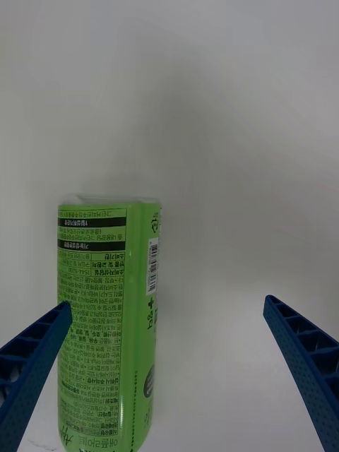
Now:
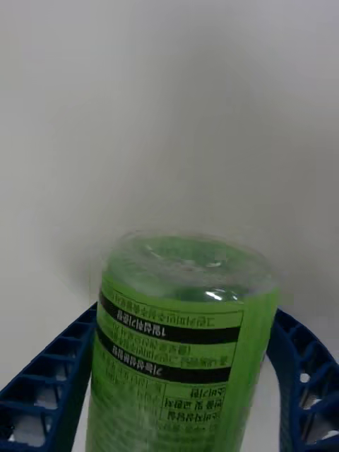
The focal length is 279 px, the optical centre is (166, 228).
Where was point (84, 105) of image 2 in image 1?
[108, 106]
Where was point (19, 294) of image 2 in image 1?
[24, 239]
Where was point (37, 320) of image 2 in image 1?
[37, 260]
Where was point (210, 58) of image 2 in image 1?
[200, 96]
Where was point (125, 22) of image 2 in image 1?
[148, 59]
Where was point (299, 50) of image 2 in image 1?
[252, 105]
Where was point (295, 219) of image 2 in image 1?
[236, 204]
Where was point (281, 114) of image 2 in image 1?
[237, 139]
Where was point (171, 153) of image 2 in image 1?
[165, 151]
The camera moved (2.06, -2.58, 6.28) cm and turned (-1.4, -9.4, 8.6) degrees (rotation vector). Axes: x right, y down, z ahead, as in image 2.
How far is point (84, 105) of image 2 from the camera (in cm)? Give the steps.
In image 1: (108, 106)
Lens distortion: small
Corrected for the turn = (108, 106) rotated by (1.4, 9.4, -8.6) degrees = (136, 108)
Disparity in x = 136 − 84 = 52 px
Pixels from centre = 136 − 166 = -30 px
Depth = (focal length × move right − pixels from centre × move ahead) ÷ disparity = (279 × 2.06 − (-30) × 6.28) ÷ 52 = (574.74 − (-188.4)) ÷ 52 = 763.14 ÷ 52 = 14.7 cm
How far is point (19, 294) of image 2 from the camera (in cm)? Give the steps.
In image 1: (24, 239)
Lens distortion: small
Corrected for the turn = (24, 239) rotated by (1.4, 9.4, -8.6) degrees = (80, 248)
Disparity in x = 80 − 19 = 61 px
Pixels from centre = 80 − 166 = -86 px
Depth = (focal length × move right − pixels from centre × move ahead) ÷ disparity = (279 × 2.06 − (-86) × 6.28) ÷ 61 = (574.74 − (-540.08)) ÷ 61 = 1114.82 ÷ 61 = 18.3 cm
